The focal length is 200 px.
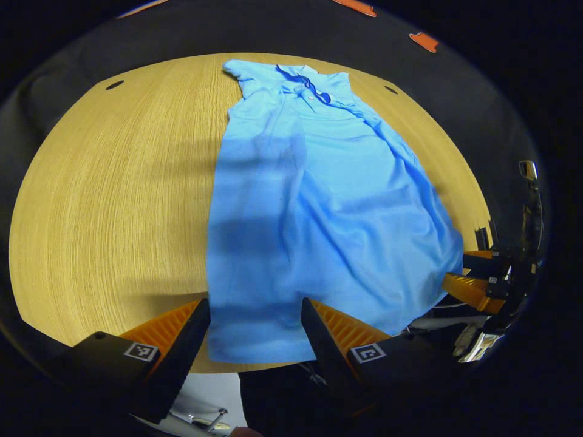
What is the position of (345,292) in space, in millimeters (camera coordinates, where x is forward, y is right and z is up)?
(164, 52, -76)

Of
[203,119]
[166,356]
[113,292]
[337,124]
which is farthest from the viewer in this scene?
[337,124]

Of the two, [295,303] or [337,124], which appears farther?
[337,124]

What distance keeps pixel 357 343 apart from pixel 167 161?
0.244 meters

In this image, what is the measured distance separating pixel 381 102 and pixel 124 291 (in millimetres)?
627

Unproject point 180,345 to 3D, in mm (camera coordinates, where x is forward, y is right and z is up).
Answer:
(68, -53, -76)

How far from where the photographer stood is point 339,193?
20.7cm

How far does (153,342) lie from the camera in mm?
62

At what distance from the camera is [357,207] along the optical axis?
0.202 metres

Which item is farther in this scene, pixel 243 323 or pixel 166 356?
pixel 243 323

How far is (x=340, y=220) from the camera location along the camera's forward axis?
7.46 inches

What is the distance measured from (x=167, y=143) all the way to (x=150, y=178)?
59 mm

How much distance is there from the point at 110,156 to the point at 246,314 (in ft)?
0.862

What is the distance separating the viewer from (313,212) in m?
0.184

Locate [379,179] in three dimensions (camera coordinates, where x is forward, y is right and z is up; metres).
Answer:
(0.234, 0.118, 0.057)

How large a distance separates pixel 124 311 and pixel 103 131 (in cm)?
30.0

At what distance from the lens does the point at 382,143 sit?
0.891 feet

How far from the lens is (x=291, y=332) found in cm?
14.0

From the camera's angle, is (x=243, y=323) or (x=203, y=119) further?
(x=203, y=119)

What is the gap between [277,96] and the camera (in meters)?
0.249

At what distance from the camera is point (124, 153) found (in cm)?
16.1

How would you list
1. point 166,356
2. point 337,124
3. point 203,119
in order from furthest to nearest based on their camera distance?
point 337,124 → point 203,119 → point 166,356

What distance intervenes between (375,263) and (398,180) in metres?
0.146
